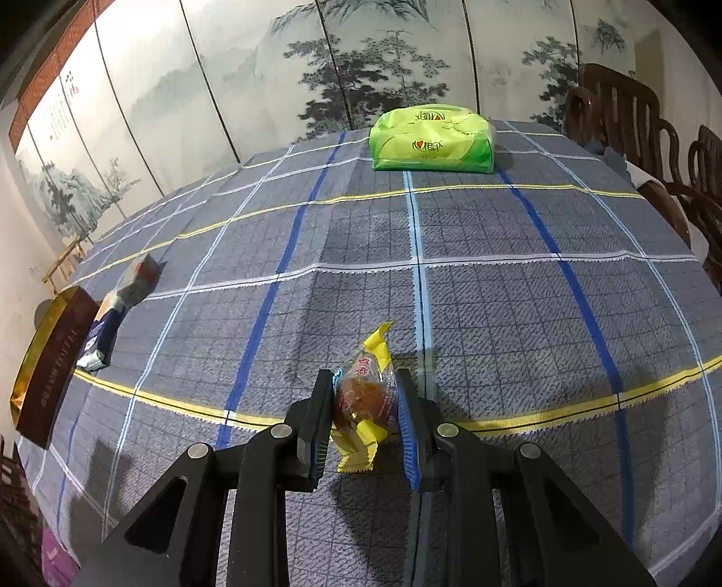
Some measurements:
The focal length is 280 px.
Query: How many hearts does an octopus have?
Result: An octopus has three hearts.
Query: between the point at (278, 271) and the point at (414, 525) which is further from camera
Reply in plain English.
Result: As for the point at (278, 271) and the point at (414, 525), the farther away is the point at (278, 271).
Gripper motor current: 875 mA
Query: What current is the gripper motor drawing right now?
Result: 875 mA
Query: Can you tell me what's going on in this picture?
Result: A black two-fingered gripper is at a small wrapped item over a table with a checked cloth, with a green packet, other items, chairs and a painted landscape screen around it.
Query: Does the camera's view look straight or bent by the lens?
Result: It looks bent, with a wide-angle curve and darkened corners.
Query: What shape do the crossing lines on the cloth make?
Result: Squares and rectangles
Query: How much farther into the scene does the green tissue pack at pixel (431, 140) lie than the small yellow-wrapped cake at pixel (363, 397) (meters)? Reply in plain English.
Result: Seen from the camera, the green tissue pack at pixel (431, 140) lies further off than the small yellow-wrapped cake at pixel (363, 397) by about 0.177m.
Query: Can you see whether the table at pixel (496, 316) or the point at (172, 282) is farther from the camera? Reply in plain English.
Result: Comparing the table at pixel (496, 316) with the point at (172, 282), the object at greater depth is the point at (172, 282).
